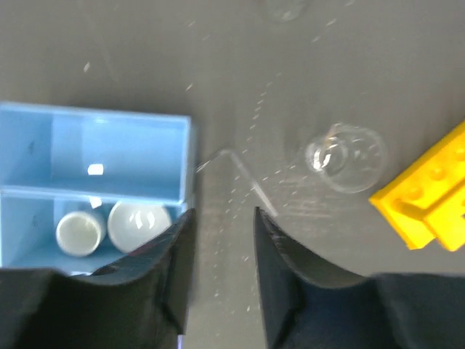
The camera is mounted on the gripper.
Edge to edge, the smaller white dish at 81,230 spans 1.9 in.
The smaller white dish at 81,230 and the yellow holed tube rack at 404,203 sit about 13.2 in from each other.
